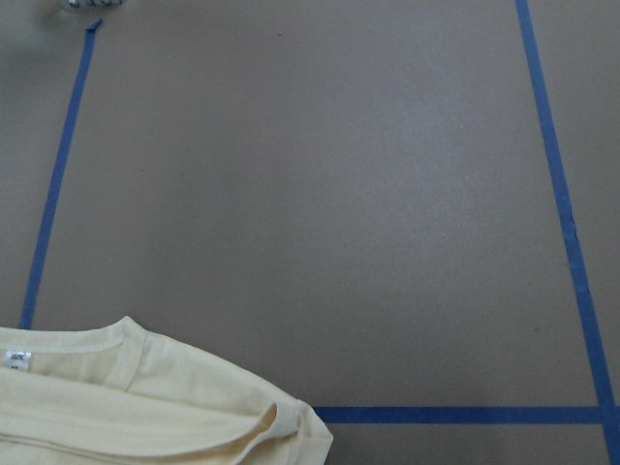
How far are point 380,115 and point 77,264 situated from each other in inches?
10.48

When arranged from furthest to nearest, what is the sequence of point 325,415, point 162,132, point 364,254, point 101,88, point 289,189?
point 101,88
point 162,132
point 289,189
point 364,254
point 325,415

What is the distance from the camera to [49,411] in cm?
29.8

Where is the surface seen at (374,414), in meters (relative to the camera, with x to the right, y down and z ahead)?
(0.040, 0.117, 0.286)

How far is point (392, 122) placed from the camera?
1.192ft

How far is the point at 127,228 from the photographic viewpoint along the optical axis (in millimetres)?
352

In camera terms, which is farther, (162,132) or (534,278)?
(162,132)

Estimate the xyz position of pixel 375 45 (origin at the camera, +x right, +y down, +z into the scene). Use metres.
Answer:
(0.056, -0.164, 0.394)

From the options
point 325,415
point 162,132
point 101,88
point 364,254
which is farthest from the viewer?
point 101,88

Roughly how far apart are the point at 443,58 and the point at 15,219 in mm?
380

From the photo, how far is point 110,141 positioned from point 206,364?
211 millimetres

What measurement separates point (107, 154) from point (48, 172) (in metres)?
0.052

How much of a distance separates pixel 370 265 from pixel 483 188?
0.104 m

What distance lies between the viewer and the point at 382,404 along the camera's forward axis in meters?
0.288

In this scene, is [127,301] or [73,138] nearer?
[127,301]

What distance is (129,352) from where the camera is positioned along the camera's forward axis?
1.027ft

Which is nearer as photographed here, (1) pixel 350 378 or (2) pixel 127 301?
(1) pixel 350 378

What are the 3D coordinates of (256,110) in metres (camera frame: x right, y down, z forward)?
(-0.047, -0.102, 0.381)

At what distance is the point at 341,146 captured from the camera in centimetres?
35.9

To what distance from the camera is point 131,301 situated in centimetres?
33.0

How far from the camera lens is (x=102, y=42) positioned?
0.428 m

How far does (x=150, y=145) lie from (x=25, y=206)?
0.113m

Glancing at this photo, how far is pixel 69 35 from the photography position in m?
0.436
